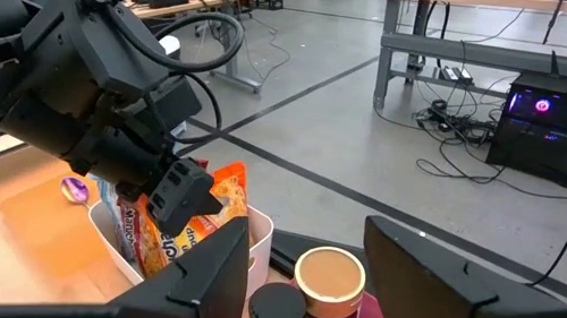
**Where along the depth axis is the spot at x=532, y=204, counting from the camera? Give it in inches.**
73.0

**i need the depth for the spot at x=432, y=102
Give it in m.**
2.823

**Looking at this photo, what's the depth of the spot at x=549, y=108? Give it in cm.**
191.4

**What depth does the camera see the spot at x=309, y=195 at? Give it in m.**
1.947

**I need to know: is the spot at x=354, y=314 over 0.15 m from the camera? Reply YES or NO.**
YES

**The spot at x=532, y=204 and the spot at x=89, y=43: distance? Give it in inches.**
84.8

